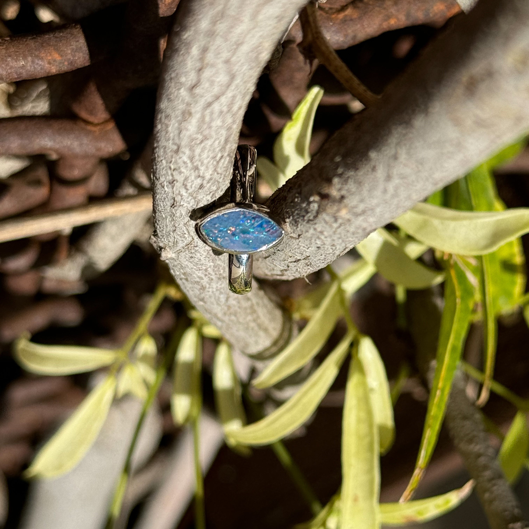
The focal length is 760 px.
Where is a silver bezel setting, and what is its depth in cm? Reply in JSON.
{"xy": [236, 208], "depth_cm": 9.9}
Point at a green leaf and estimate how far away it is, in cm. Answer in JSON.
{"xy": [445, 363], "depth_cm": 12.2}
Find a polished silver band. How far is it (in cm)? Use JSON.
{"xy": [243, 197], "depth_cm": 10.3}
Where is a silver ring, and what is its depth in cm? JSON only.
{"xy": [240, 223], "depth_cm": 10.0}
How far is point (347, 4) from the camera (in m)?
0.117
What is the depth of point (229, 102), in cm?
9.1
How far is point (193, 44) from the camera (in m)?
0.087
